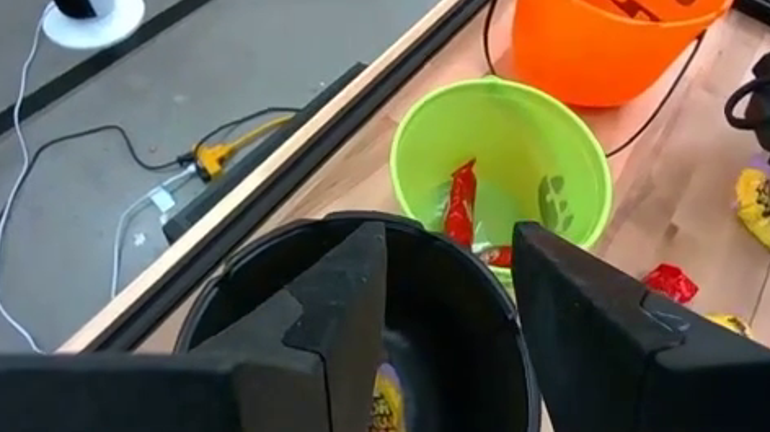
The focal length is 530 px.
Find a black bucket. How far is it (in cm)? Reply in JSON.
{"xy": [454, 343], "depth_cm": 34.2}
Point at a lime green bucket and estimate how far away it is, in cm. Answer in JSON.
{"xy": [490, 121], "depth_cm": 41.1}
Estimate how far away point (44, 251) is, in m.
1.255
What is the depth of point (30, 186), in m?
1.348
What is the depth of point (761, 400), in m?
0.042
